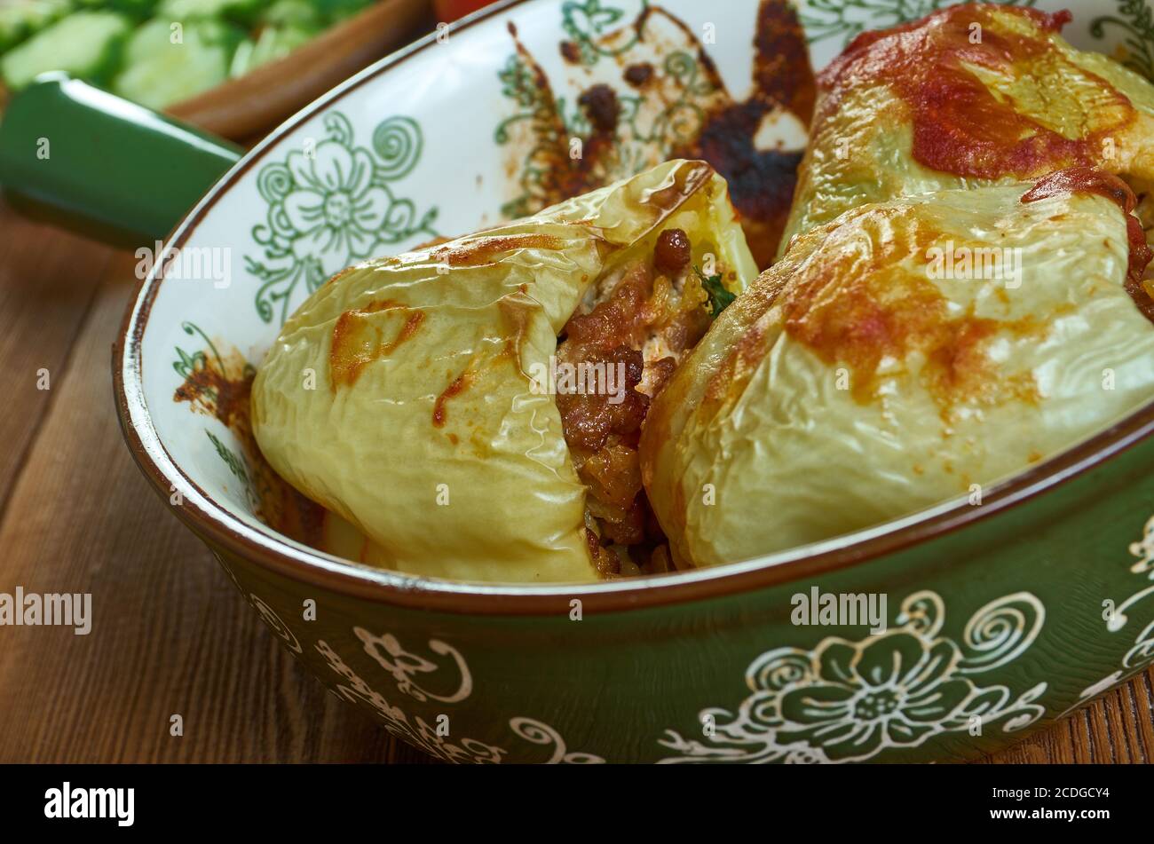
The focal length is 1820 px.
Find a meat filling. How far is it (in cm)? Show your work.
Location: (626, 394)
Edge pixels: (601, 574), (664, 232)
Apparent size = sqrt((664 - 601)**2 + (574 - 232)**2) = 348 px
True size ~ 6.5 cm
Distance from the camera = focal length * true size / apparent size = 1820 * 6.5 / 348 = 34.0 cm
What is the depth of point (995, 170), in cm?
35.6
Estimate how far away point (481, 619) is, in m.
0.274
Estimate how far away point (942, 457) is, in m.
0.290
